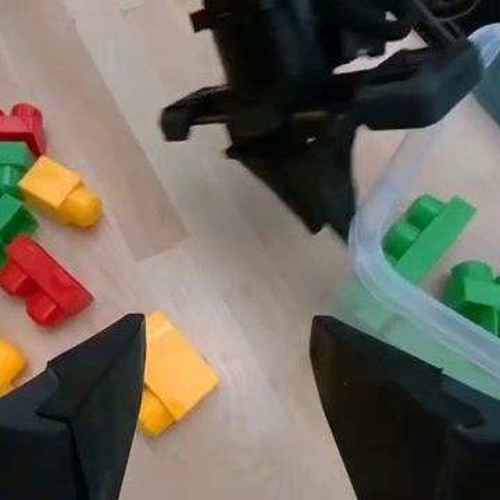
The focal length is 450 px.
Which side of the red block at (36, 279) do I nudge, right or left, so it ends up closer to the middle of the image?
left
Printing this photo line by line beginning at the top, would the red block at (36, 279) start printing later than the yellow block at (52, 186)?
yes
